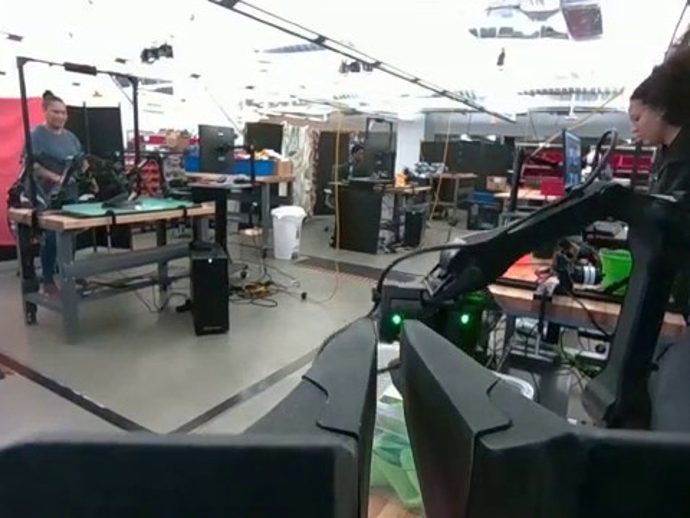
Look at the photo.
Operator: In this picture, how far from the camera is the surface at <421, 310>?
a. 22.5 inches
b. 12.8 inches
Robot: a
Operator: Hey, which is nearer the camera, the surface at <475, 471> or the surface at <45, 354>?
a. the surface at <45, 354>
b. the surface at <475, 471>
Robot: b
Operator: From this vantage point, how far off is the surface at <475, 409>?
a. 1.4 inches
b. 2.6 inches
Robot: b
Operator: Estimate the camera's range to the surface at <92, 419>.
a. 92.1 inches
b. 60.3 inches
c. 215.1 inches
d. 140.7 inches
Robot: a
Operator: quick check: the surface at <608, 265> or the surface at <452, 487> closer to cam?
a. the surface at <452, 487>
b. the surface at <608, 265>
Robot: a
